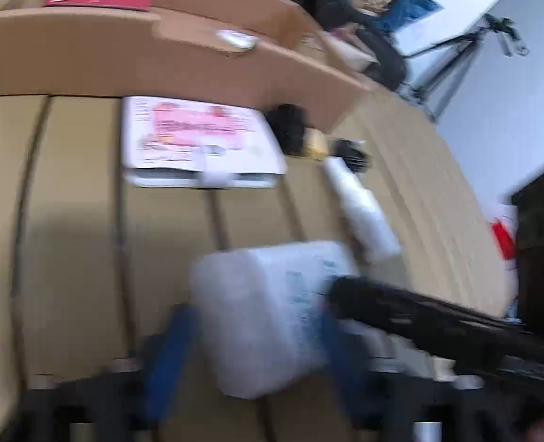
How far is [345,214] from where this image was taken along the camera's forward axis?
0.796 feet

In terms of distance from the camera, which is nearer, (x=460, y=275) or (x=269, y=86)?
(x=269, y=86)

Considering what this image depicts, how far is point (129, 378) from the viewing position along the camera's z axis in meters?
0.064

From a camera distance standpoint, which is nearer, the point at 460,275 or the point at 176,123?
the point at 176,123

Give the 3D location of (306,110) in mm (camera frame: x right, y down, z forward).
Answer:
(32, -100, 248)

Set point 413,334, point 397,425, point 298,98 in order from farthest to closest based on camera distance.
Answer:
point 298,98 → point 413,334 → point 397,425

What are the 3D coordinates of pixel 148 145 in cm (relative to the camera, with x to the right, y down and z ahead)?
(-7.1, -4.5, 15.4)

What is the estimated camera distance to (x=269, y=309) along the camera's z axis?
11.3 cm

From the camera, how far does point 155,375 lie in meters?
0.069

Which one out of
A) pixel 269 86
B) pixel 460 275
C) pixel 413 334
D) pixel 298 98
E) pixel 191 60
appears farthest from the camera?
pixel 460 275

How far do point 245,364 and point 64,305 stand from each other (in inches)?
3.47

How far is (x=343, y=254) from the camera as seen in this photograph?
15.8 centimetres

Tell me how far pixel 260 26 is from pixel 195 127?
26.9cm

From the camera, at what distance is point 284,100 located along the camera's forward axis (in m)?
0.230

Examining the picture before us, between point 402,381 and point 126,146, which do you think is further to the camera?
point 126,146

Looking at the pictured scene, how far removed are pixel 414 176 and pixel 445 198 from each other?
94 millimetres

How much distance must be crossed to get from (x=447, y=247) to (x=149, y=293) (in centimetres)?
36.6

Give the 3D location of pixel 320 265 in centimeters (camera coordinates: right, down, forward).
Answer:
(2.4, 2.2, 14.1)

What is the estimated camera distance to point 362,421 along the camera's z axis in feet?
0.207

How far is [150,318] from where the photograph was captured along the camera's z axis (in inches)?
4.94

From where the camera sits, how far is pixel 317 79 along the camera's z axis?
21.7 centimetres

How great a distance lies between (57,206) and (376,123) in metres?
0.412
